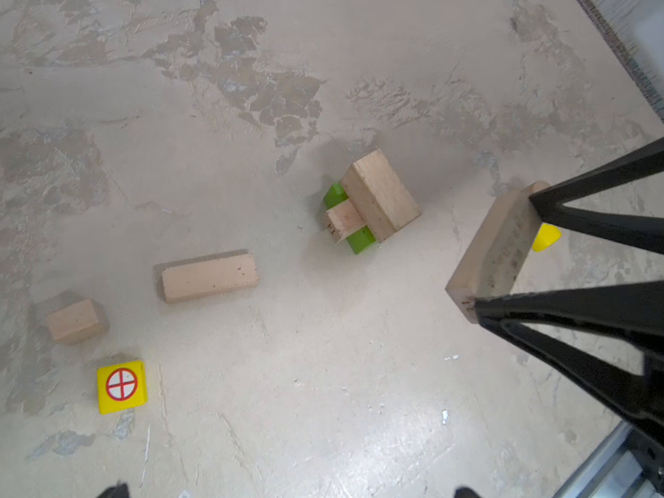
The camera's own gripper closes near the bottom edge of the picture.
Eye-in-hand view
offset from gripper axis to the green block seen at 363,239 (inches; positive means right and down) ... 2.7, 1.1
